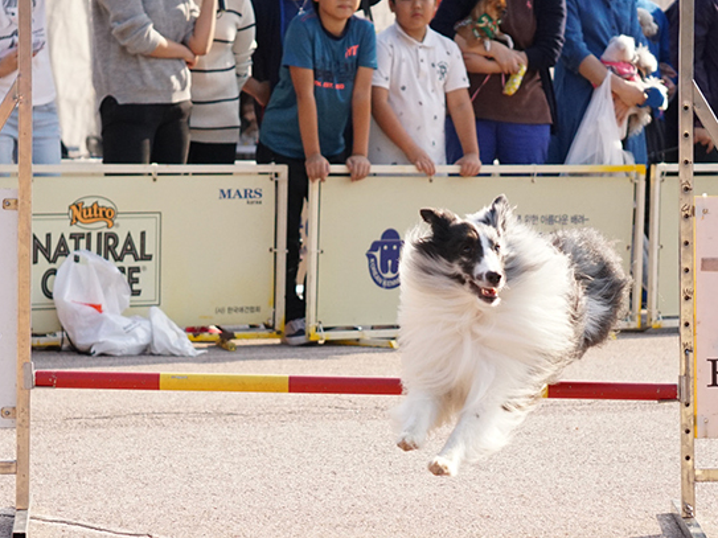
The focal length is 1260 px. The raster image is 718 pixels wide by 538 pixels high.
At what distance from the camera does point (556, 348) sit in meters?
4.92

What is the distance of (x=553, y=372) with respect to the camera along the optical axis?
16.3ft

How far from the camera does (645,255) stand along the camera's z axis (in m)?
9.03

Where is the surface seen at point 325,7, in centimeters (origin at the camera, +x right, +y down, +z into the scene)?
(-21, -163, 791)

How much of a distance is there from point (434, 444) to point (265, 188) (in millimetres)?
2906

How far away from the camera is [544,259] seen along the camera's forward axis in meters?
4.98

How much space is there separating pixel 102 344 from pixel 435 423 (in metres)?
3.42

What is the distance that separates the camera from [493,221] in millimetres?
5049

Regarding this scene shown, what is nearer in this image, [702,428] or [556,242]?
[702,428]

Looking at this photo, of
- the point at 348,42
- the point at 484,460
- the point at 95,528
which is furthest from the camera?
the point at 348,42

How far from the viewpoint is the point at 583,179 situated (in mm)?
8775

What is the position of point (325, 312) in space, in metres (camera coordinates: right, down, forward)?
(-0.22, 0.29, 8.34)

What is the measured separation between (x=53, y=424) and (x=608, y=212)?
4.37m

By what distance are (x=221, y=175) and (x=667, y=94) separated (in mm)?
3284

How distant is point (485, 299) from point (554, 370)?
50cm

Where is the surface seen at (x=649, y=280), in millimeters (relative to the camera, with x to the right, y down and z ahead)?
(2055, 85, 8981)

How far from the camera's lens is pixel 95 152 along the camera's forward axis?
13.8 m

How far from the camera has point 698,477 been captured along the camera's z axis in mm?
4660

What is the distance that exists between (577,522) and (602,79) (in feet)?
15.5

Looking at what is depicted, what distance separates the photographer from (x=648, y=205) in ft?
29.6

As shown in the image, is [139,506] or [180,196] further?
[180,196]

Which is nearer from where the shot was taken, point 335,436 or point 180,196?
point 335,436

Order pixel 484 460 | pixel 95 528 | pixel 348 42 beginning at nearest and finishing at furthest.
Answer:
pixel 95 528 → pixel 484 460 → pixel 348 42
